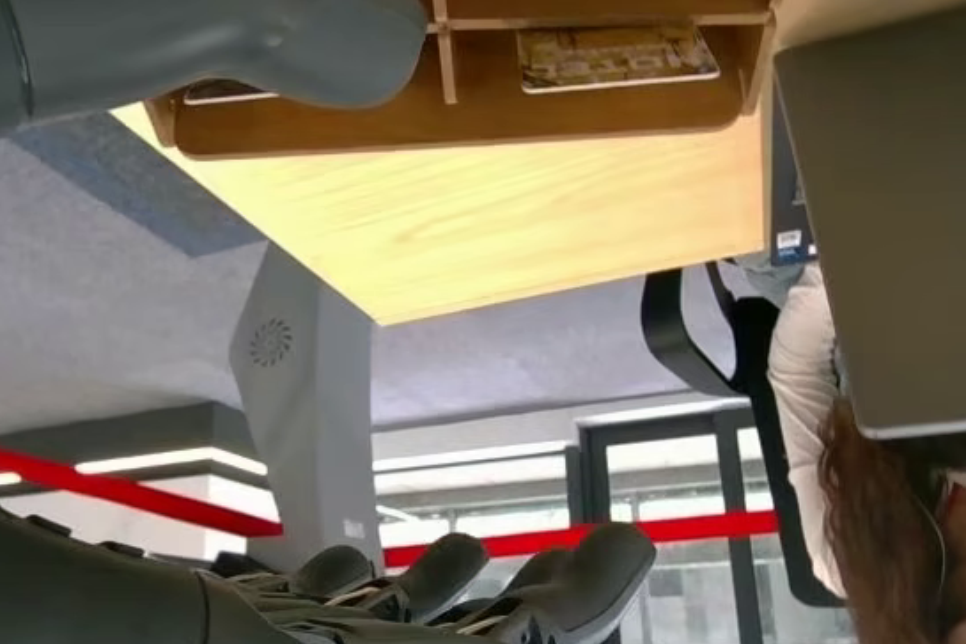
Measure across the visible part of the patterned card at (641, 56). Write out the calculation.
True size ≈ 5.6 cm
Endpoints: (519, 62), (712, 53)
Size in the image = √((712 − 519)² + (62 − 53)²) = 193 px
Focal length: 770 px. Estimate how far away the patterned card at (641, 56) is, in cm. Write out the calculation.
Distance from the camera = focal length × true size / size in the image = 770 × 5.6 / 193 = 22.3 cm
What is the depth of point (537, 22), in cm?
23.4
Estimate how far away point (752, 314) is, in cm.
128.0
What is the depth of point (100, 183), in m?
1.855
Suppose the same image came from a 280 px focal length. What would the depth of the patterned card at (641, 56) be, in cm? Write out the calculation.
Distance from the camera = focal length × true size / size in the image = 280 × 5.6 / 193 = 8.1 cm
